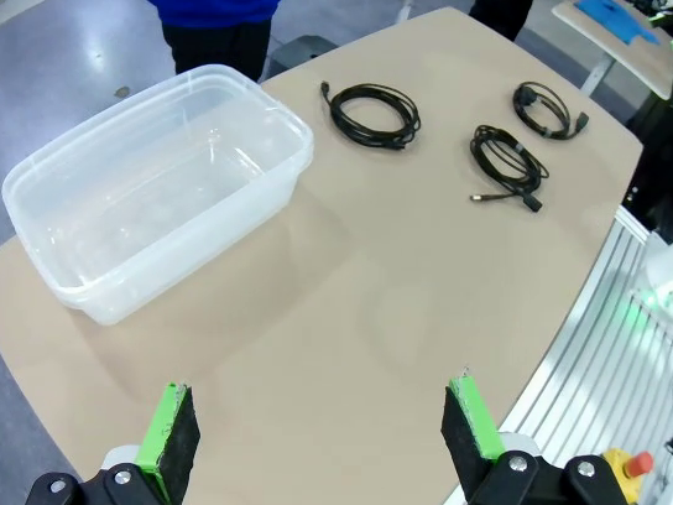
depth reading for the spot at pixel column 25, row 100: 1814 millimeters.
camera range to the bin near column 147, row 187: 549 millimeters.
further back: the spot at pixel column 10, row 441 or the spot at pixel column 113, row 4: The spot at pixel column 113, row 4.
estimated depth of the spot at pixel column 327, row 69: 760 millimeters.
the spot at pixel column 429, row 102 depth (from camera): 762 millimeters.
the spot at pixel column 486, row 112 depth from viewpoint: 784 millimeters.
